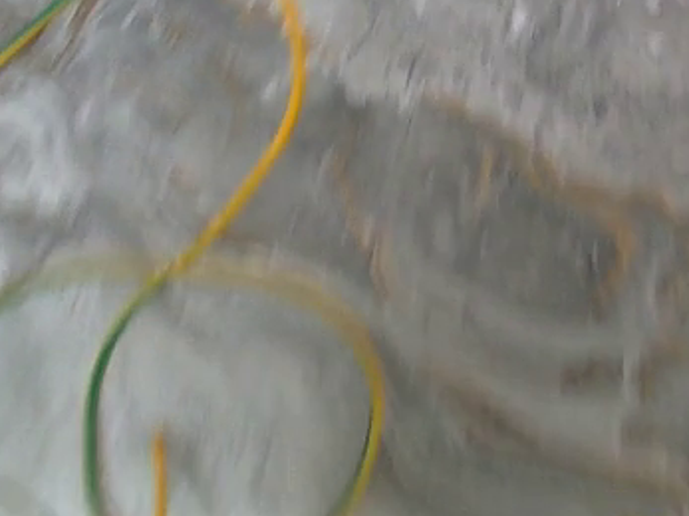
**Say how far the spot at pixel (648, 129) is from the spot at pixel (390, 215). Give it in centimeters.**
4.3 cm

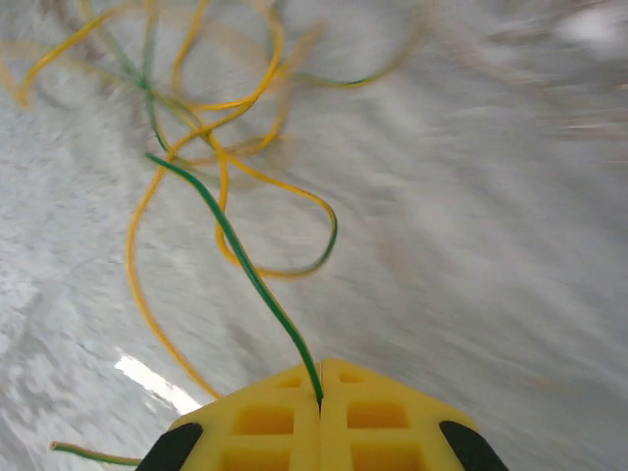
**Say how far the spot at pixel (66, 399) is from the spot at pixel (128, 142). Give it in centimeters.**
9.1 cm

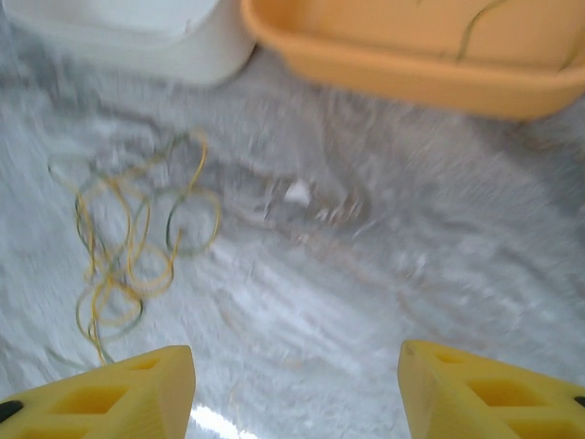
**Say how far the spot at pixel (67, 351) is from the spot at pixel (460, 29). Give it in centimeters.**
41.9 cm

